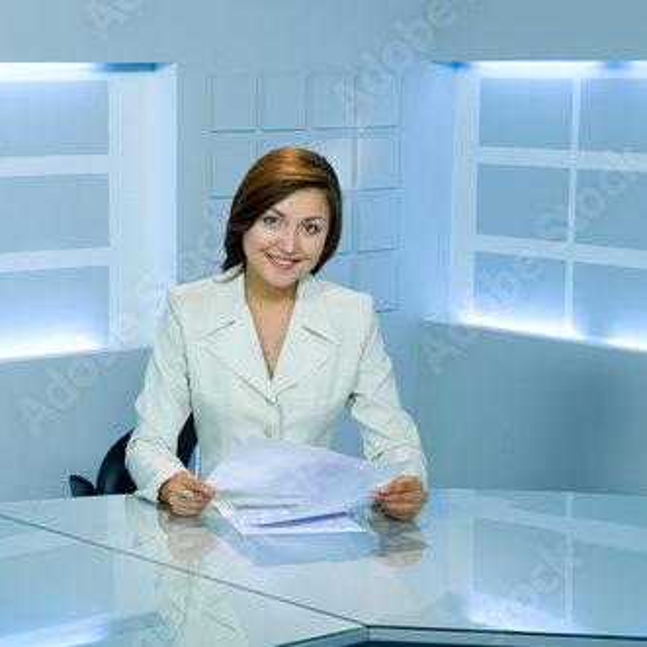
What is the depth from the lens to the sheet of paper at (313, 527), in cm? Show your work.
Opposite edges: (224, 518), (365, 530)
Actual size across the line of sight ≈ 25.3 cm
Apparent size = sqrt((365 - 224)^2 + (530 - 518)^2) = 142 px
Focal length ≈ 1390 px
Distance = focal length * actual size / apparent size = 1390 * 25.3 / 142 = 247.7 cm
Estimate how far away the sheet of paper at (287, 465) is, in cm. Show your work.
Opposite edges: (228, 454), (367, 466)
Actual size across the line of sight ≈ 24.7 cm
Apparent size = sqrt((367 - 228)^2 + (466 - 454)^2) = 140 px
Distance = focal length * actual size / apparent size = 1390 * 24.7 / 140 = 245.2 cm
